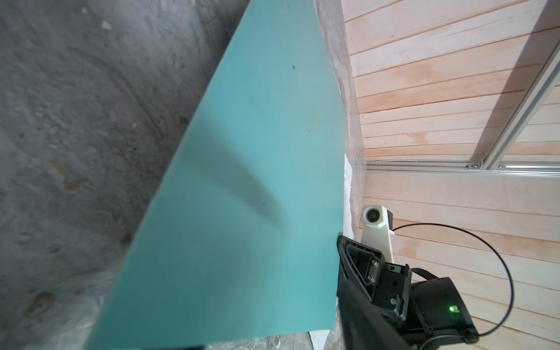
Input: distance pixel (180, 64) and pixel (450, 32)
A: 126.8cm B: 57.6cm C: 188.2cm D: 85.5cm
Output: B
Input: Would you say pixel (171, 50) lies more than 30cm from where the camera is?
A: No B: Yes
Output: A
Input: Can you measure pixel (74, 314) to pixel (109, 143)?
A: 7.3cm B: 3.5cm
Output: A
Input: Looking at this photo, what's the depth of pixel (74, 314)?
A: 8.6cm B: 5.8cm
Output: A
Input: pixel (352, 141) vs pixel (109, 143), which is further away
A: pixel (352, 141) B: pixel (109, 143)
Output: A
Input: Please report the distance between the lens and pixel (180, 64).
A: 18.4cm B: 12.0cm
Output: B
